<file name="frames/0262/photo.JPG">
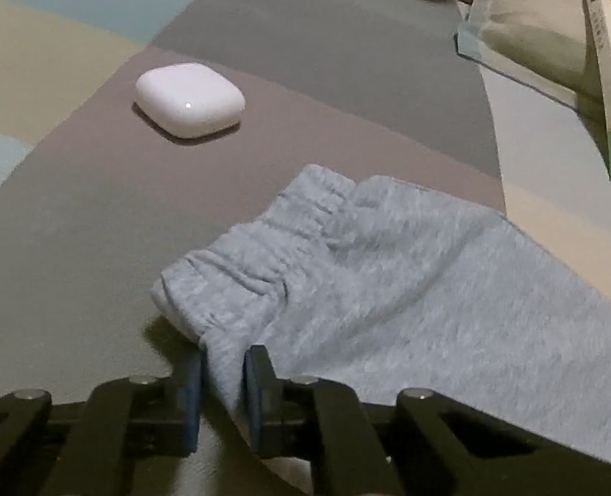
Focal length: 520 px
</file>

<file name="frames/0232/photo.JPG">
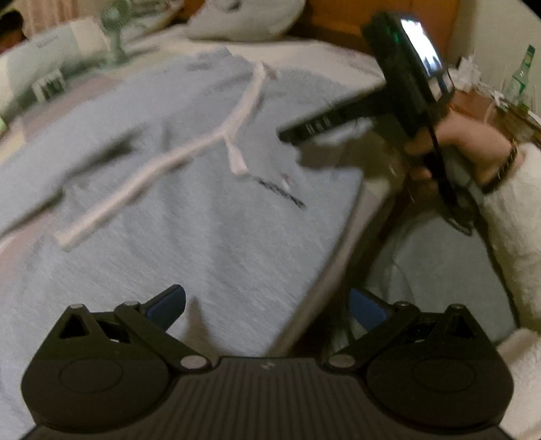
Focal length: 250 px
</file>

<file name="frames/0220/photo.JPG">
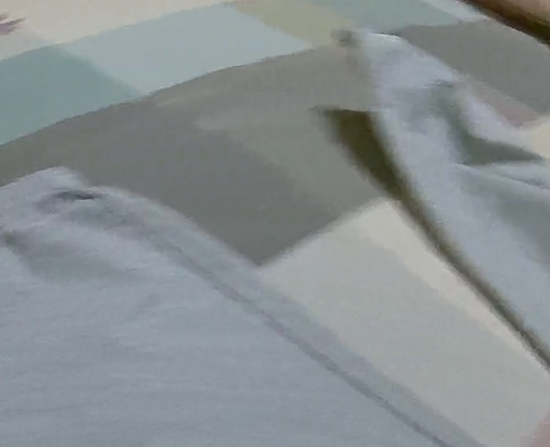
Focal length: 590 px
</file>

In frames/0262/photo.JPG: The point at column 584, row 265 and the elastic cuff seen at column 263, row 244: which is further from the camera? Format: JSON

{"answer": "point at column 584, row 265"}

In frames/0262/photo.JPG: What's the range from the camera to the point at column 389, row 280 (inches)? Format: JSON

{"answer_in": 7.4}

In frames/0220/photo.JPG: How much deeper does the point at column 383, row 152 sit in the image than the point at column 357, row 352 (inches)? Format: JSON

{"answer_in": 6.8}

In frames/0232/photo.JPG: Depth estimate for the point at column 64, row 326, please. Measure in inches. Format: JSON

{"answer_in": 2.5}

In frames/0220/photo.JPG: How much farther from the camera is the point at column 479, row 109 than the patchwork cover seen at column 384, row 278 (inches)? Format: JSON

{"answer_in": 4.1}

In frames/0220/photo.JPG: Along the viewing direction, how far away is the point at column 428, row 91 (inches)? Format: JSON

{"answer_in": 17.4}

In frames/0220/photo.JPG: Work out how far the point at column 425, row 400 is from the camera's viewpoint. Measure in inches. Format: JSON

{"answer_in": 11.1}

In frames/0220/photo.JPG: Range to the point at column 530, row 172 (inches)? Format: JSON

{"answer_in": 16.8}

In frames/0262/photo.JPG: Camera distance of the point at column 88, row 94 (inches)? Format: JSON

{"answer_in": 9.7}

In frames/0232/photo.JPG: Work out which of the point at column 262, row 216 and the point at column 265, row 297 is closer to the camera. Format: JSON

{"answer": "point at column 265, row 297"}

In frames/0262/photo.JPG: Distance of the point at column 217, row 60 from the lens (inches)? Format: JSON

{"answer_in": 12.0}

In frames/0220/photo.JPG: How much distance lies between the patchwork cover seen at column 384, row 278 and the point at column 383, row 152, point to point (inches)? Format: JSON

{"answer_in": 6.1}

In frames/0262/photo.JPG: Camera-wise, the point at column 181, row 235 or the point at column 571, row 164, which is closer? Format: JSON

{"answer": "point at column 181, row 235"}

